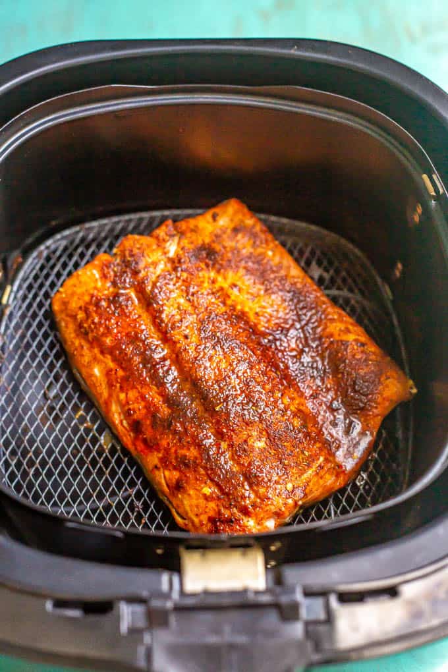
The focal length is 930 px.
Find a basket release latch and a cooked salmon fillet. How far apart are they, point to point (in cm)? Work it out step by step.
Basket release latch: pixel (222, 570), depth ≈ 36.8 cm
Cooked salmon fillet: pixel (226, 369), depth ≈ 47.0 cm
Gap across the image ≈ 7.6 cm
Depth gap = 47.0 - 36.8 = 10.2 cm
Straight-line distance = √(gap across the image² + depth gap²) = √(7.6² + 10.2²) = 12.7 cm
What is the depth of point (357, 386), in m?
0.475
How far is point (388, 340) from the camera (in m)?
0.527
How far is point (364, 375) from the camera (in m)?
0.476
